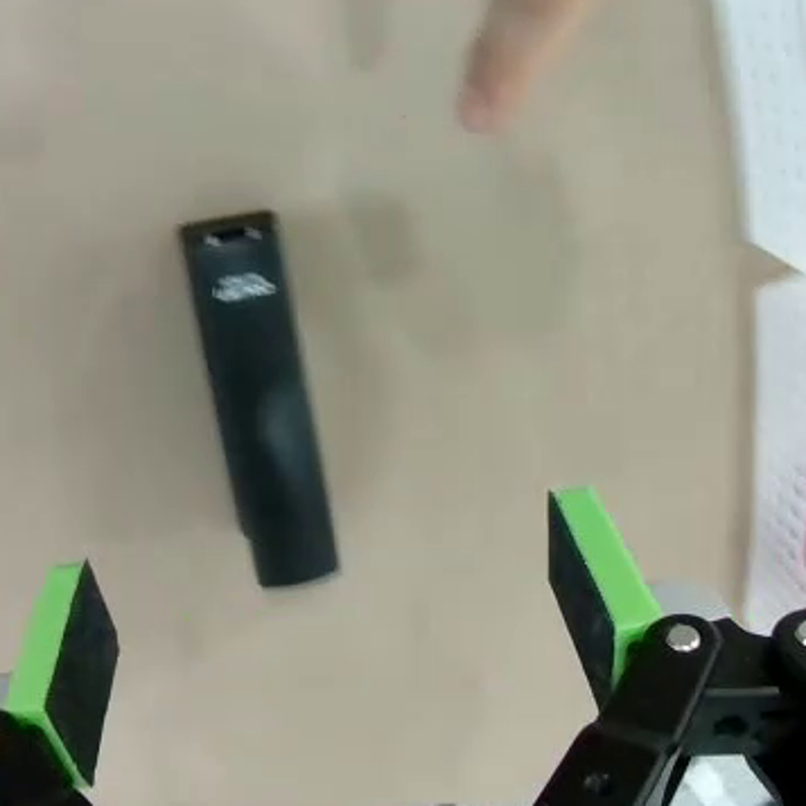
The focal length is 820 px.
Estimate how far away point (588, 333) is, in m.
0.31
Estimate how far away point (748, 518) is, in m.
0.36
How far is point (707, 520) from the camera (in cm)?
35.0
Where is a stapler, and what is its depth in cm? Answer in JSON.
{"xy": [258, 427], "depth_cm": 24.4}
